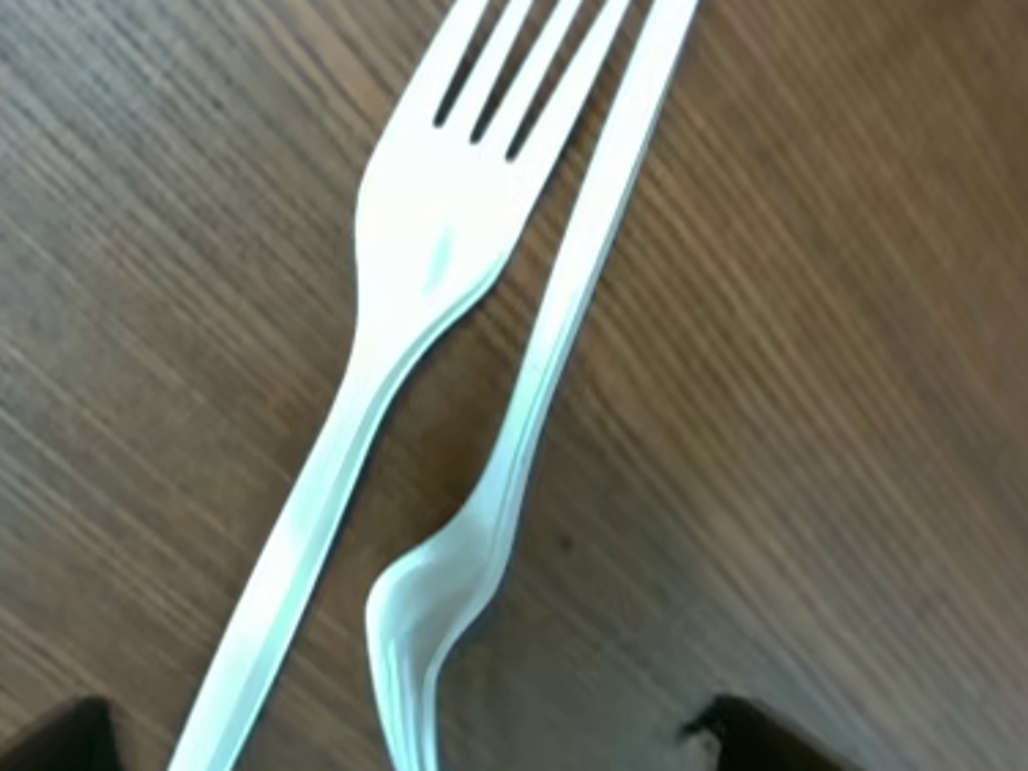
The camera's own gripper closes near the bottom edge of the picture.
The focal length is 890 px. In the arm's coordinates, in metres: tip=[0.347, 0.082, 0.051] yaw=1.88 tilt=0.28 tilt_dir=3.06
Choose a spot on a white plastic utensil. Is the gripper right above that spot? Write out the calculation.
White plastic utensil: pixel (436, 589)
Spot straight below the gripper: (378, 545)
Gap right in the picture ~ 0.010 m
Gap up in the picture ~ -0.007 m
Picture right, in the arm's axes = (cos(yaw), sin(yaw)) = (cos(1.88), sin(1.88)) = (-0.304, 0.953)
Picture up, in the arm's axes = (-sin(yaw), cos(yaw)) = (-0.953, -0.304)
Move = gap right * picture right + gap up * picture up = 0.010 * (-0.304, 0.953) + (-0.007) * (-0.953, -0.304) = (0.004, 0.012) m
Goal = tip + move = (0.347, 0.082) + (0.004, 0.012) = (0.351, 0.094) m
Length of the move = sqrt(0.004**2 + 0.012**2) = 0.013 m
Lined up (within 0.02 m)? 0.013 < 0.02, so yes
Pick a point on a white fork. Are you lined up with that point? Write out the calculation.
White fork: pixel (449, 187)
Spot straight below the gripper: (378, 545)
Gap right in the picture ~ 0.011 m
Gap up in the picture ~ 0.061 m
Picture right, in the arm's axes = (cos(yaw), sin(yaw)) = (cos(1.88), sin(1.88)) = (-0.304, 0.953)
Picture up, in the arm's axes = (-sin(yaw), cos(yaw)) = (-0.953, -0.304)
Move = gap right * picture right + gap up * picture up = 0.011 * (-0.304, 0.953) + 0.061 * (-0.953, -0.304) = (-0.061, -0.008) m
Goal = tip + move = (0.347, 0.082) + (-0.061, -0.008) = (0.286, 0.074) m
Length of the move = sqrt((-0.061)**2 + (-0.008)**2) = 0.062 m
Lined up (within 0.02 m)? 0.062 >= 0.02, so no
